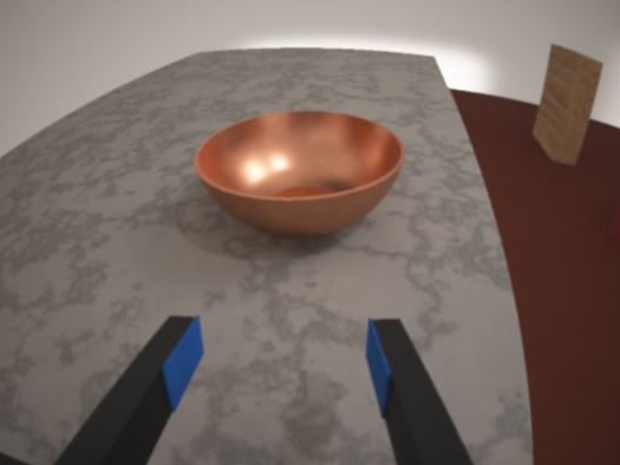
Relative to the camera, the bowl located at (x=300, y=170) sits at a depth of 12 inches.
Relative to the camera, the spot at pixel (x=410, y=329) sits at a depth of 7 inches.
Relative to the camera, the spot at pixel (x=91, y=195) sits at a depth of 13 inches.
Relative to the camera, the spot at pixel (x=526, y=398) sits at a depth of 6 inches.
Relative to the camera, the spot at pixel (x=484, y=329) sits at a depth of 7 inches.
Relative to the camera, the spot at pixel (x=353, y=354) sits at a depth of 7 inches.
